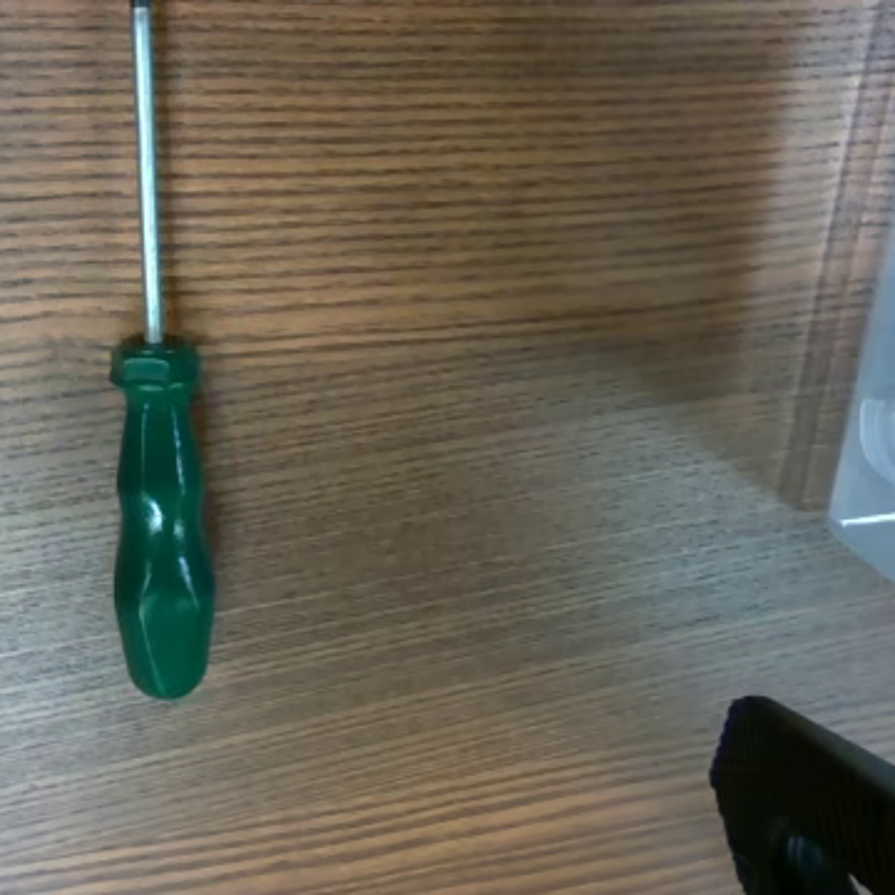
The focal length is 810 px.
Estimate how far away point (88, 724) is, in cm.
17.9
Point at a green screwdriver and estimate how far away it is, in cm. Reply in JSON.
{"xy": [160, 563], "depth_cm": 14.8}
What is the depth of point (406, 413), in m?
0.166
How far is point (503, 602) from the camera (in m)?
0.191
